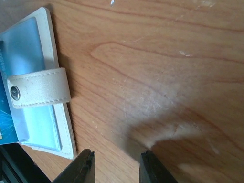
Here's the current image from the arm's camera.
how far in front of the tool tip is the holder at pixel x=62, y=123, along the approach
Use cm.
Still 3.4 cm.

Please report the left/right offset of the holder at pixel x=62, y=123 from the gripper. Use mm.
About 39 mm to the left, I think.

